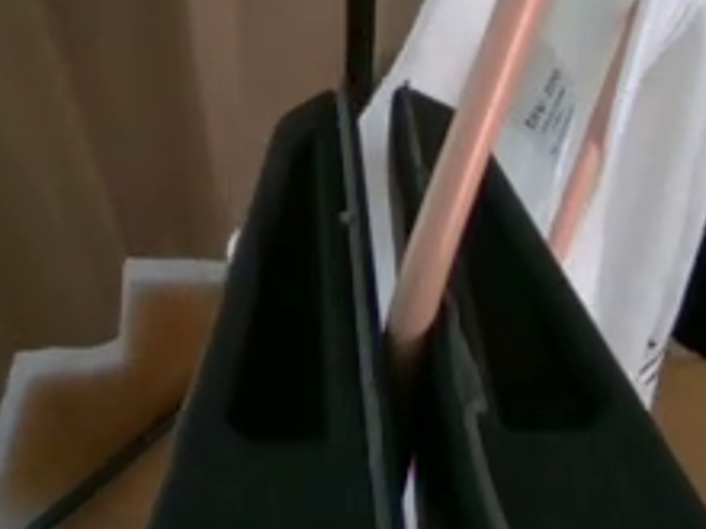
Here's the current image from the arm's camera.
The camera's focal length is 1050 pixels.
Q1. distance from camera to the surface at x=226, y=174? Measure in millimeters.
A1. 1162 mm.

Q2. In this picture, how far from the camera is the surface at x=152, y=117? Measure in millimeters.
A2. 1051 mm.

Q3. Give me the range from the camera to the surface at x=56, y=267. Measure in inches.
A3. 42.2 in.

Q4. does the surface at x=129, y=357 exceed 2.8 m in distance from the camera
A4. No.

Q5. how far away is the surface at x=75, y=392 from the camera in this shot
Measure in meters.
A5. 1.256 m.

